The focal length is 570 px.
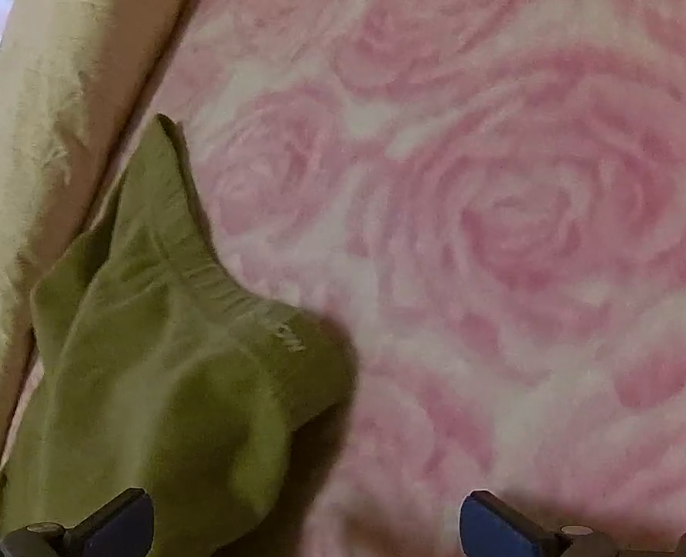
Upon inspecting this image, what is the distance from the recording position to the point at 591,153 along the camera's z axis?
170 millimetres

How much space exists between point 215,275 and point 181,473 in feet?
0.380

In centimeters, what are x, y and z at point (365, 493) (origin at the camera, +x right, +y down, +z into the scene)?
(0.8, 7.2, 18.6)

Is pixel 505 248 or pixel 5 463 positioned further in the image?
pixel 5 463

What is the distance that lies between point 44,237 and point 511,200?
0.390 meters

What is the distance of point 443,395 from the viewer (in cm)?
17.9

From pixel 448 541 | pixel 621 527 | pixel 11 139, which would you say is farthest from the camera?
pixel 11 139

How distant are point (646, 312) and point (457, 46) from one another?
138 mm

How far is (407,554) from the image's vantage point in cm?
16.6

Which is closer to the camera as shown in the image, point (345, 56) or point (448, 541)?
point (448, 541)

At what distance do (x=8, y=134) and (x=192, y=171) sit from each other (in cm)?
22.1

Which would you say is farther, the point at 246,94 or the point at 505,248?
the point at 246,94

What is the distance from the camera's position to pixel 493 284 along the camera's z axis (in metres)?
0.180

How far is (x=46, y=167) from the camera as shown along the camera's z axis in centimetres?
42.1

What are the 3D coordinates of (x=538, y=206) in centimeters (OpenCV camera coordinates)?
(6.2, -2.4, 17.7)

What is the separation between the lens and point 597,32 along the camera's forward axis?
180 mm

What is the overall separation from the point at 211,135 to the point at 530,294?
9.70 inches

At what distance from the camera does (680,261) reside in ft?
0.458

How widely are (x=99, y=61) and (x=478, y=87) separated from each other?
13.35 inches

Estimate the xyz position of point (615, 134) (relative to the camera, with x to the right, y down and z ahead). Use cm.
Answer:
(8.6, -4.8, 16.5)

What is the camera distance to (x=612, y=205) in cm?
15.9

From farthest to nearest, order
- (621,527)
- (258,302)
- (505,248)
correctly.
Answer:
(258,302)
(505,248)
(621,527)

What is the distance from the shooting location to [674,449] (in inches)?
4.91
